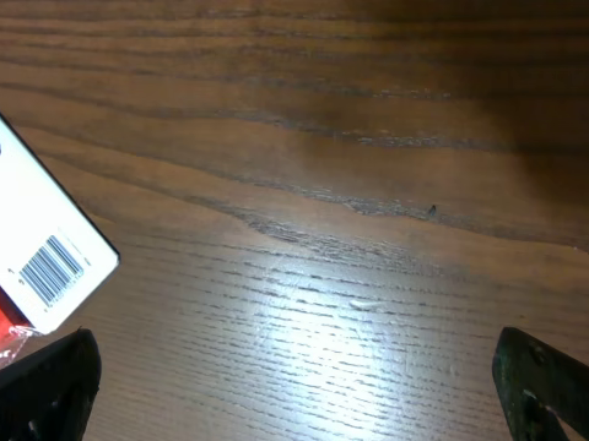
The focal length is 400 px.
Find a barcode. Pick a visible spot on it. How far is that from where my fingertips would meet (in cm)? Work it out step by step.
Where the fingertips would meet: pixel (288, 364), depth ≈ 9.5 cm
Barcode: pixel (52, 270), depth ≈ 20.1 cm
Ahead = object depth - fingertip depth = 20.1 - 9.5 = 10.6 cm
Right of the fingertips ≈ -12.0 cm
Down from the fingertips ≈ -0.9 cm
Total distance = √(ahead² + right² + down²) = √(10.6² + (-12.0)² + (-0.9)²) = 16.0 cm
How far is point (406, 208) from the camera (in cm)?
14.6
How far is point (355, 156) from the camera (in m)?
0.147
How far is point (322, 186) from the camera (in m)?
0.154
